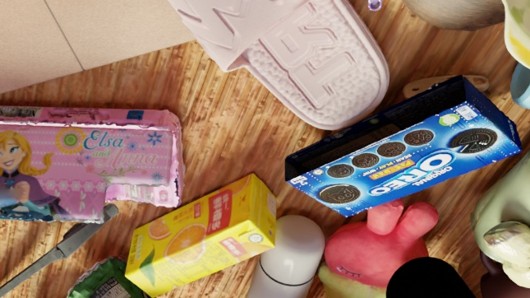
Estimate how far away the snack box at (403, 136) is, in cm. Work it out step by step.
Edge pixels: (294, 187), (497, 108)
Real span ≈ 16.0 cm
Span in the image = √((497 − 294)² + (187 − 108)²) = 218 px
Focal length ≈ 750 px
Distance = focal length × real span / span in the image = 750 × 16.0 / 218 = 55.0 cm
